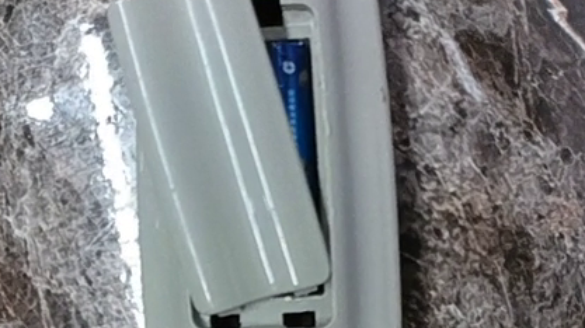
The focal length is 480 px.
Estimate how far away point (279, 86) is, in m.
0.08
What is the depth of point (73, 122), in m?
0.11
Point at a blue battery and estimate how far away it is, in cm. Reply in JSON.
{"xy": [291, 59], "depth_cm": 8.2}
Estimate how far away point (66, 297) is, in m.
0.10
